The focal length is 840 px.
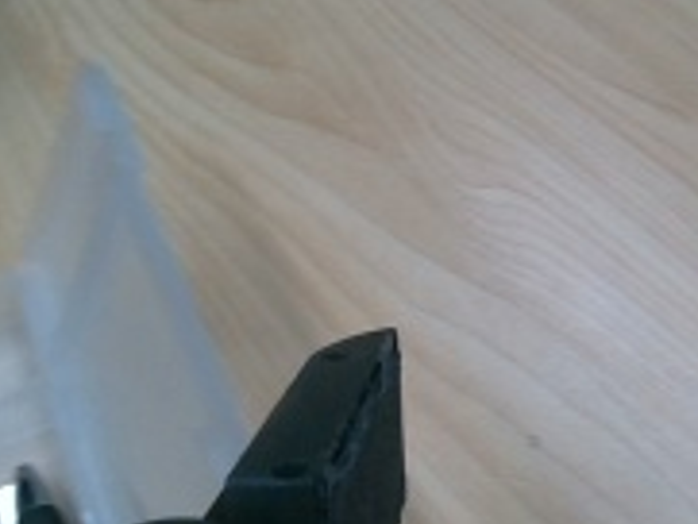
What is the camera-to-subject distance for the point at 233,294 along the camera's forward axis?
10.63 inches

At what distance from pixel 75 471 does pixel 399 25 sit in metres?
0.201

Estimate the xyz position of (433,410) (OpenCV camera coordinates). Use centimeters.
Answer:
(2.4, 4.1, 23.2)

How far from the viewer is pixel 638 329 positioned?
0.235m

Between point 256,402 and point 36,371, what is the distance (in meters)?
0.066

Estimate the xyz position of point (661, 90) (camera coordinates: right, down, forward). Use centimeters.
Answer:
(11.3, -6.3, 29.5)

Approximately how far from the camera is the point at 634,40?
31.3 centimetres

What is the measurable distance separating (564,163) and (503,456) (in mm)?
110

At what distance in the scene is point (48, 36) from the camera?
1.202 feet

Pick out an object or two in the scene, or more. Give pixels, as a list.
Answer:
- box [79,256]

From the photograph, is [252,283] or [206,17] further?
[206,17]

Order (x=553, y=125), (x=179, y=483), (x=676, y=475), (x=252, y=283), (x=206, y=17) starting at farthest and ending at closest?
(x=206, y=17) > (x=553, y=125) > (x=252, y=283) > (x=179, y=483) > (x=676, y=475)

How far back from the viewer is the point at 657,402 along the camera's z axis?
220 mm

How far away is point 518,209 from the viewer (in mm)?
271

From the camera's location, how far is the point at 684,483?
0.669 feet

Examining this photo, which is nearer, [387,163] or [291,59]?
[387,163]

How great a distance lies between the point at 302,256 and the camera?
0.274 meters

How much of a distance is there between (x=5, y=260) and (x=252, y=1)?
0.465ft
